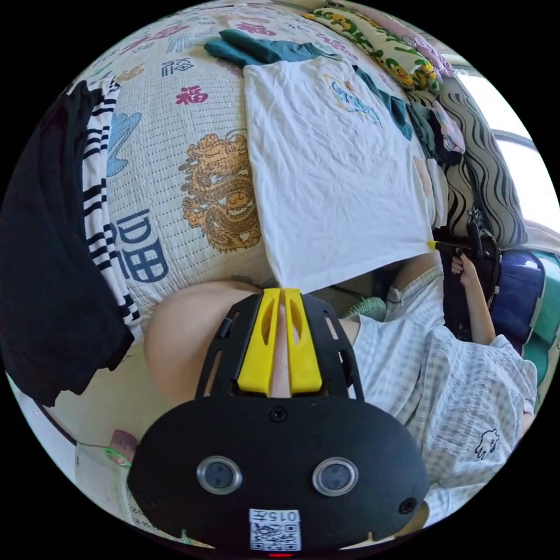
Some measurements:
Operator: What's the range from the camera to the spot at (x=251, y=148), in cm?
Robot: The depth is 21 cm.
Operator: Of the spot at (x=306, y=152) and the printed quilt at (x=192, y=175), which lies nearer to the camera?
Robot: The printed quilt at (x=192, y=175), I think.
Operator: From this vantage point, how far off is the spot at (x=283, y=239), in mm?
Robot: The camera is 272 mm from the spot at (x=283, y=239).
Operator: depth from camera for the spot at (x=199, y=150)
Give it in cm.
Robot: I'd estimate 18 cm.
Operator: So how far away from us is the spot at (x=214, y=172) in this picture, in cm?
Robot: 20 cm.
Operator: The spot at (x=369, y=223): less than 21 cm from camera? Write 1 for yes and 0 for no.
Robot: 0
